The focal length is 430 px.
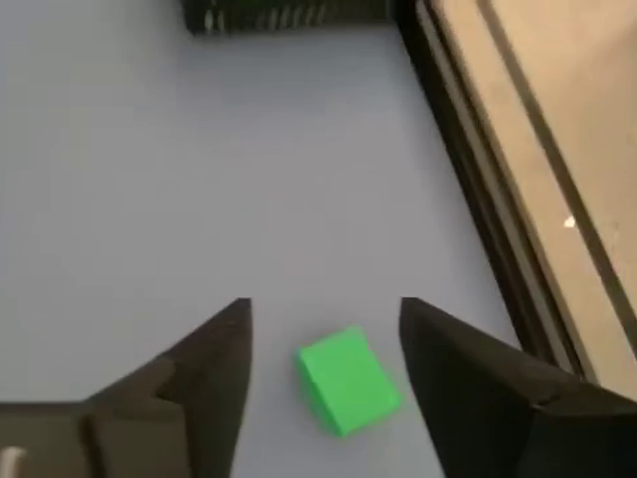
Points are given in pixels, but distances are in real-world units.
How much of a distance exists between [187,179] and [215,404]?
0.148 meters

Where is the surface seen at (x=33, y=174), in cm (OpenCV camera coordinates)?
(-12.4, -2.8, 17.7)

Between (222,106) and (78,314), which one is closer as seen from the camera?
(78,314)

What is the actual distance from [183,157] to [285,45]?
0.298ft

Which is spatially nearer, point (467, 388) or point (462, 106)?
point (467, 388)

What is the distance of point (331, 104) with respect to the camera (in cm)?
23.8

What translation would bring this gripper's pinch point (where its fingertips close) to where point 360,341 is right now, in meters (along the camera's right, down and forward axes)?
(0.016, 0.025, 0.078)

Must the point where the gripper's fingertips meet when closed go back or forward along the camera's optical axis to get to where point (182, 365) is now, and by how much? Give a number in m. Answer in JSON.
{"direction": "back", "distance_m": 0.043}

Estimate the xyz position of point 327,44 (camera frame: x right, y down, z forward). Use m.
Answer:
(0.004, -0.112, 0.249)

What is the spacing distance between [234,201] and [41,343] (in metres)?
0.101

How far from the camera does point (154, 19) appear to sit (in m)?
0.217

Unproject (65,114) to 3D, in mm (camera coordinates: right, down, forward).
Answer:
(-117, -57, 188)

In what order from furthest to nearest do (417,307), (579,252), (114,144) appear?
(579,252)
(114,144)
(417,307)

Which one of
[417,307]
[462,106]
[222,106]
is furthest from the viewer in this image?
[462,106]

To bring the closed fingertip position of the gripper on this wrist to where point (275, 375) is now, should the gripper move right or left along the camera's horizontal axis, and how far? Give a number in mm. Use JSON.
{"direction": "left", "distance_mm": 21}

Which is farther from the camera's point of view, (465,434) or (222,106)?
(222,106)

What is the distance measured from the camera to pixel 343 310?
206mm

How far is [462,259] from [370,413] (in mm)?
101

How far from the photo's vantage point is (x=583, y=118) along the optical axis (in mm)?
1594

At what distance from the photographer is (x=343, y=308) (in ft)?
0.677

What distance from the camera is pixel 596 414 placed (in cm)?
5.1

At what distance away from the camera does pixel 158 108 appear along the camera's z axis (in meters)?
0.204

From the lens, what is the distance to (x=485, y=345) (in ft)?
0.259

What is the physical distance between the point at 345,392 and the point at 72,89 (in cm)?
18.5

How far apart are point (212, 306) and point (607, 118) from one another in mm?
1869

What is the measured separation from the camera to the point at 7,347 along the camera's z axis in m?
0.157

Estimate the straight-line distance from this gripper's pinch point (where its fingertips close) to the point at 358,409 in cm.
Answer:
8.5
